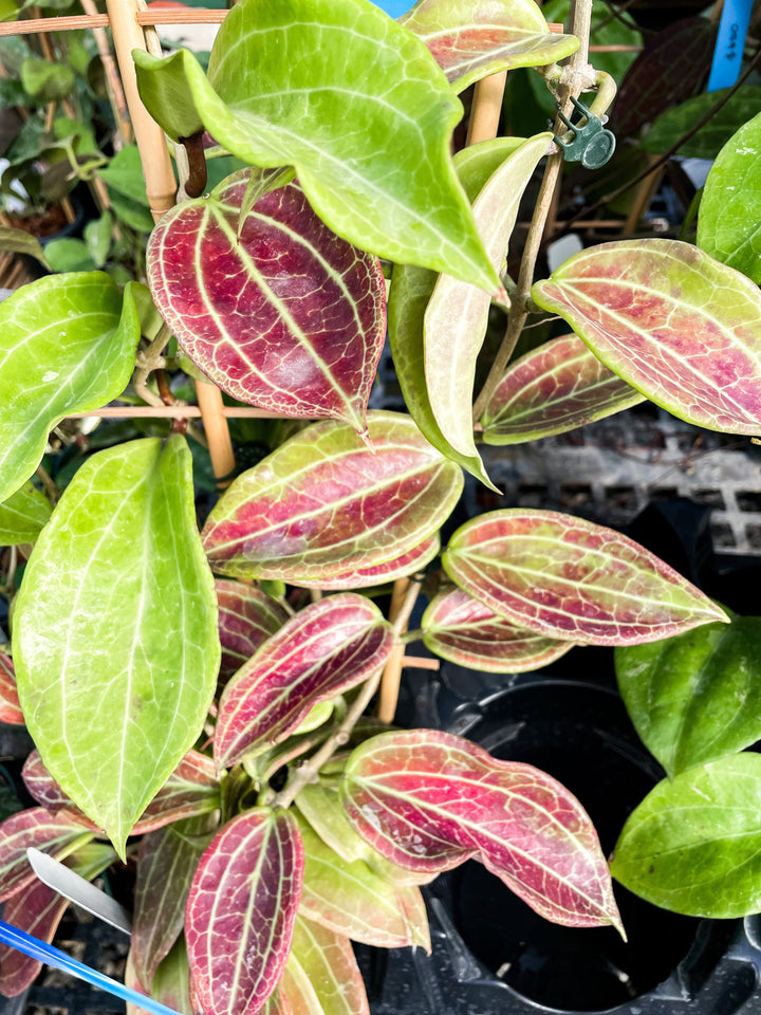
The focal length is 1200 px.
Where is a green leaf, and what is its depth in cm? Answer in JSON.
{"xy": [118, 632], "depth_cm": 43.0}
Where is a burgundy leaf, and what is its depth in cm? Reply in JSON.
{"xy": [572, 578], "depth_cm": 49.0}
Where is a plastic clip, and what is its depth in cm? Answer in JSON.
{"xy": [587, 140], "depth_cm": 38.2}
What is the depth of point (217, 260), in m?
0.387
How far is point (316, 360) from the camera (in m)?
0.384
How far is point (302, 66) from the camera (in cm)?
32.8
